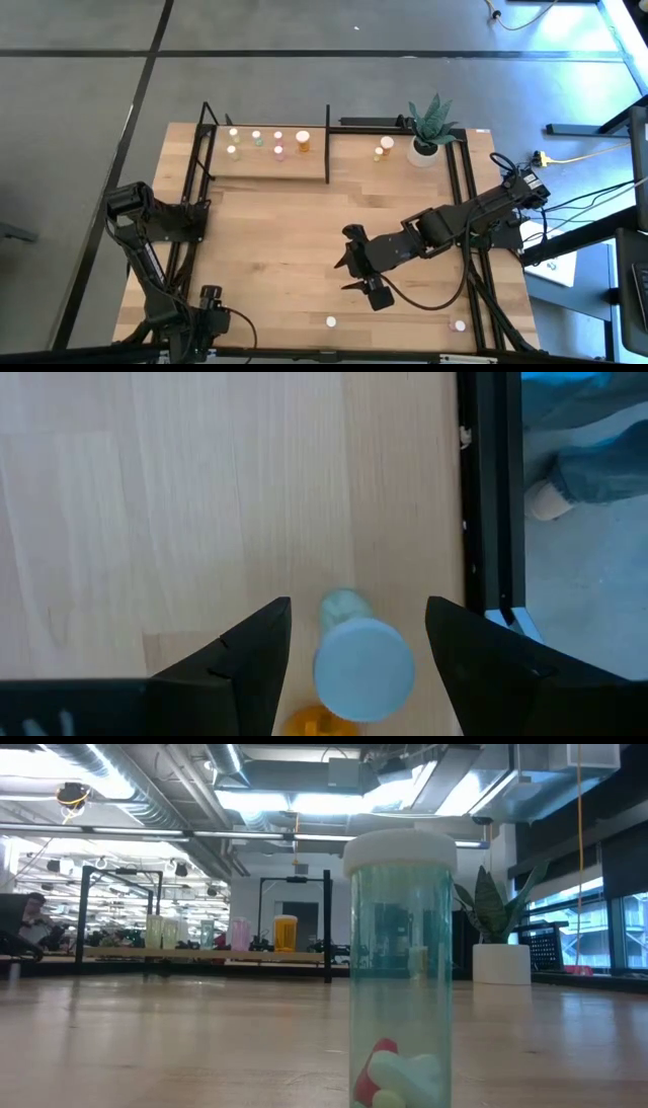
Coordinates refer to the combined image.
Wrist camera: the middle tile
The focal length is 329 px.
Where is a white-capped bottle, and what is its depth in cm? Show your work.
Location: (360, 660)
Edges: (316, 651), (412, 662)
Span in the image = sqrt((412 - 316)^2 + (662 - 651)^2) = 97 px
Actual span: about 2.5 cm
Distance from the camera = focal length * actual span / span in the image = 329 * 2.5 / 97 = 8.5 cm
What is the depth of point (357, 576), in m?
0.145
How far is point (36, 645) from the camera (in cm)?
13.9
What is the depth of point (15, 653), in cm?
13.9
